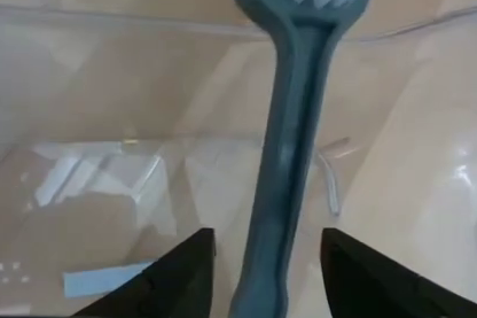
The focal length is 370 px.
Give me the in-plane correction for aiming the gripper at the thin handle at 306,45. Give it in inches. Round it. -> Right by 0 inches, up by 2 inches
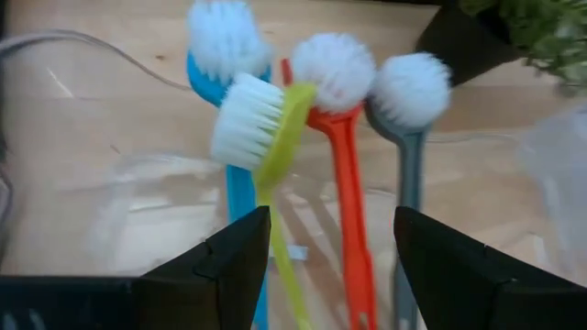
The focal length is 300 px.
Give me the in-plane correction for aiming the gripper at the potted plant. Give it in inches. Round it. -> Right by 5 inches, up by 3 inches
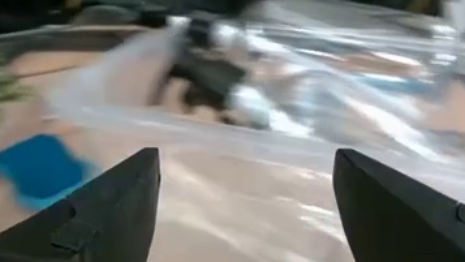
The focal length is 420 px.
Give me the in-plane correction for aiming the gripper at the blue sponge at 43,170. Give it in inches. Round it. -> Left by 7 inches, down by 6 inches
